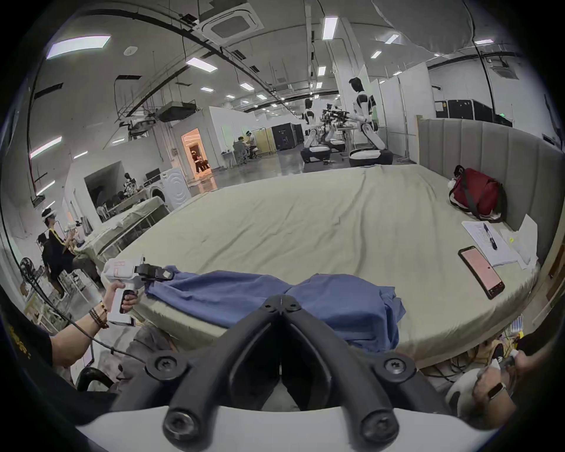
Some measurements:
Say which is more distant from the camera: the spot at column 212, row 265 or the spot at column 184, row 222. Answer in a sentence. The farther one is the spot at column 184, row 222.
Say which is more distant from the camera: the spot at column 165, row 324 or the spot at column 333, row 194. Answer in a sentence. The farther one is the spot at column 333, row 194.
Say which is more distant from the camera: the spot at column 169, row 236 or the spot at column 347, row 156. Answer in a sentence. The farther one is the spot at column 347, row 156.
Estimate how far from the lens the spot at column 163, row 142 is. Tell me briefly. 577.8 centimetres from the camera.
